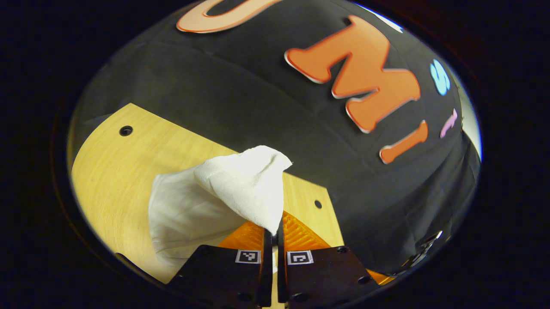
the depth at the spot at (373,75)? 8.7 inches
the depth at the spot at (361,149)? 17.4 inches
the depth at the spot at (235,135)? 17.9 inches
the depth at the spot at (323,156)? 20.0 inches
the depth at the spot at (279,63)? 9.7 inches
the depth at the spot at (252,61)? 9.6 inches
